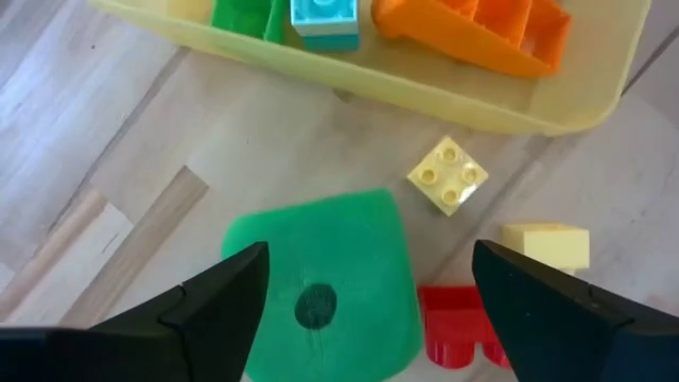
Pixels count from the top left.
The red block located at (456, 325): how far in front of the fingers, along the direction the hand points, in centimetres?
About 4.7 centimetres.
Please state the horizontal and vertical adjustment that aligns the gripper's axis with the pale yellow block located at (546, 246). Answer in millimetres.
The in-plane displacement from the gripper axis to the pale yellow block located at (546, 246) amounts to 93 millimetres to the right and 28 millimetres down.
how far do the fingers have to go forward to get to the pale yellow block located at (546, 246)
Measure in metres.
0.057 metres more.
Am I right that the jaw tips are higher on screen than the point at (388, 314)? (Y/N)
Y.
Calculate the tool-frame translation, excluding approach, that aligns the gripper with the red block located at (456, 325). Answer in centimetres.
Aligning the claw with the red block located at (456, 325) in the gripper frame takes 4.9 centimetres to the right and 6.9 centimetres down.
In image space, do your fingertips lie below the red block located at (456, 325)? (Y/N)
N.
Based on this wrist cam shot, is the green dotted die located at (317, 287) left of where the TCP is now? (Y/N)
Y
